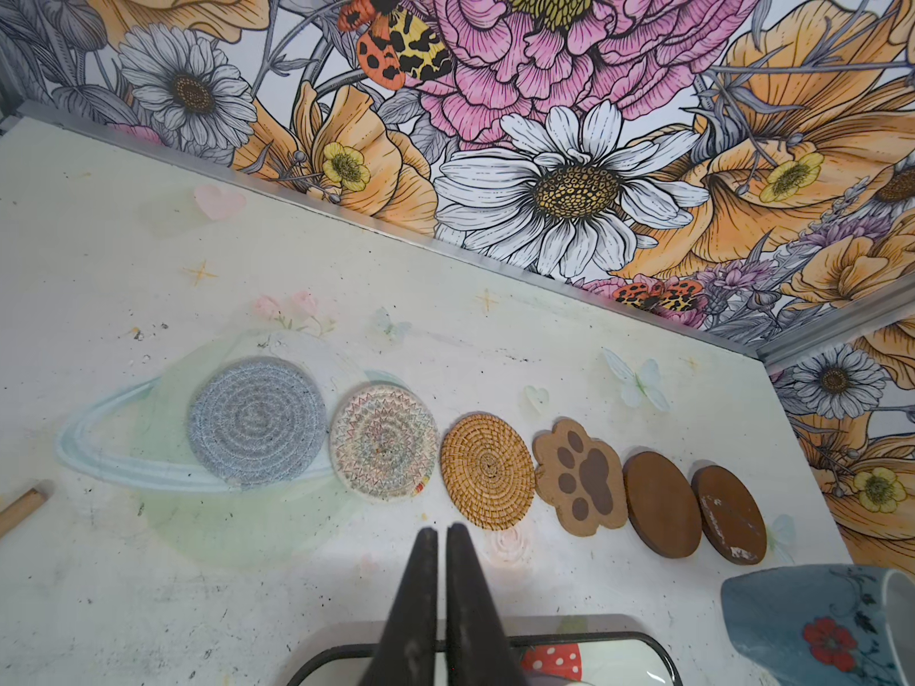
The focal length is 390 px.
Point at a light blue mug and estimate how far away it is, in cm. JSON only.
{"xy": [844, 637], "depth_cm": 26.0}
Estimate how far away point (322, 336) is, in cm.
40.0
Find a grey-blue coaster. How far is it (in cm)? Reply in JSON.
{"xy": [258, 408], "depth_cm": 33.8}
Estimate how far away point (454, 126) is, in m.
0.43
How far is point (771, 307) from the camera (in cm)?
67.2
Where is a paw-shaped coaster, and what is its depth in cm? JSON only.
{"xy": [578, 475], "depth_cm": 43.1}
